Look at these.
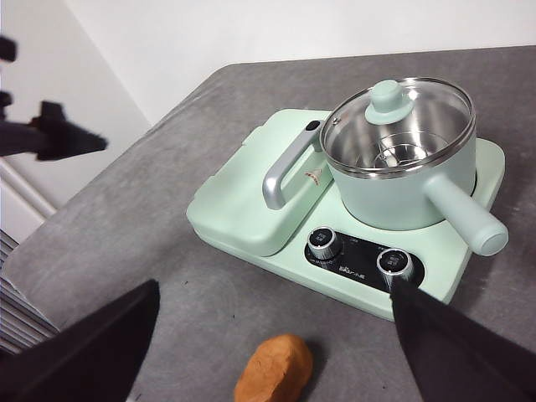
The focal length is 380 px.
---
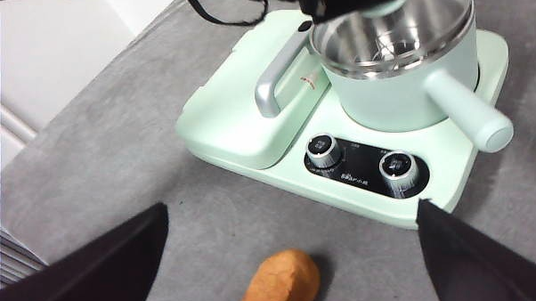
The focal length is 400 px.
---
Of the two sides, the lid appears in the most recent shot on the right.
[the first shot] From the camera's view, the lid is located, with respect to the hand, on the right.
